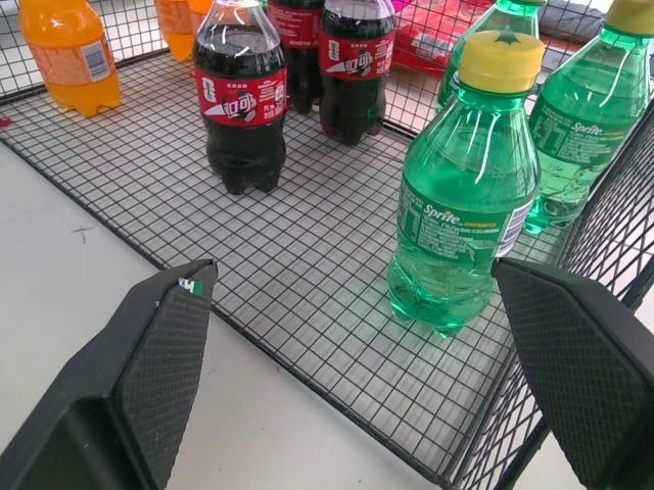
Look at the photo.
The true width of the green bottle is 0.059 m.
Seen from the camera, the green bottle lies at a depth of 0.169 m.
